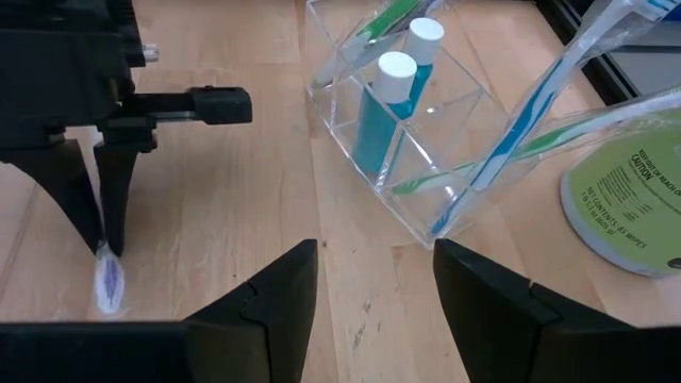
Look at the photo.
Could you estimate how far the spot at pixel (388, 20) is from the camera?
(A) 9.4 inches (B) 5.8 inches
(A)
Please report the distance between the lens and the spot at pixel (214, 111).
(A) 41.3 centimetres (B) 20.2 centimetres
(B)
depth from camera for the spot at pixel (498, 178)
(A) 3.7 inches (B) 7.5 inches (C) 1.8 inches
(B)
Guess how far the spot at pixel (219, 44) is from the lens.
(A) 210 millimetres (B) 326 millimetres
(B)
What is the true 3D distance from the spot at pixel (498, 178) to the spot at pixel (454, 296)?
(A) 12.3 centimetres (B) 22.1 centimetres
(A)
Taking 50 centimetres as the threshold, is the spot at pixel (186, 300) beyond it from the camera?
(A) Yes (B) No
(B)
